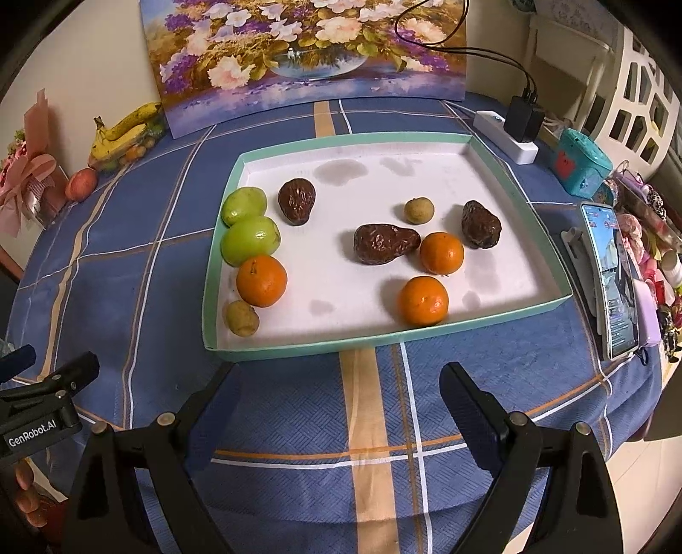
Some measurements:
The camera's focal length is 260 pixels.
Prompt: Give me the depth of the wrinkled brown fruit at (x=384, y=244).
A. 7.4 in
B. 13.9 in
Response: A

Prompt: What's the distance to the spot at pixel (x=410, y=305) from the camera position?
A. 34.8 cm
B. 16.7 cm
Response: B

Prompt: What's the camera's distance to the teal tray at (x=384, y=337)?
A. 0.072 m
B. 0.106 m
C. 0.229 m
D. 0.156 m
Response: D

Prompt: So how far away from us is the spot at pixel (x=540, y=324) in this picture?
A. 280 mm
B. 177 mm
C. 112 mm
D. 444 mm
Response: B

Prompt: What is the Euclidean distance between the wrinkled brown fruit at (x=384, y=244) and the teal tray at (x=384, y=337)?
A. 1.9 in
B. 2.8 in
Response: B

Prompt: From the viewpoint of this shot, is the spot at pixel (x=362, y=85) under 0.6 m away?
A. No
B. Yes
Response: B

